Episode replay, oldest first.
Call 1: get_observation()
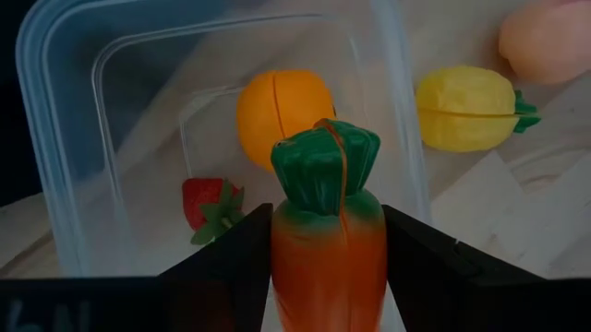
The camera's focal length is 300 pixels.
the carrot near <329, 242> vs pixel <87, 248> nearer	The carrot near <329, 242>.
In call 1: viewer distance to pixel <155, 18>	166 mm.
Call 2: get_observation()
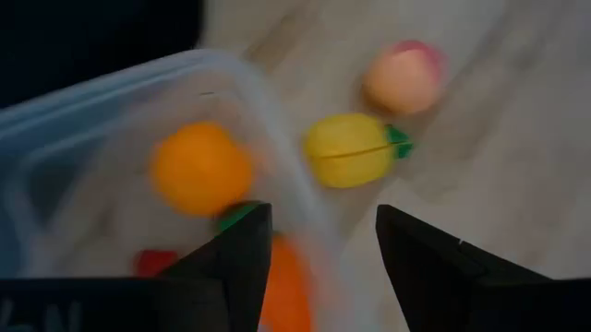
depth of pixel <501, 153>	256 mm.
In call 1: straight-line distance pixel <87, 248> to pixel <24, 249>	37 mm.
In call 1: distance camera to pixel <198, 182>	177 mm.
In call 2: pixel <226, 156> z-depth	159 mm.
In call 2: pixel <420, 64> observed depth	193 mm.
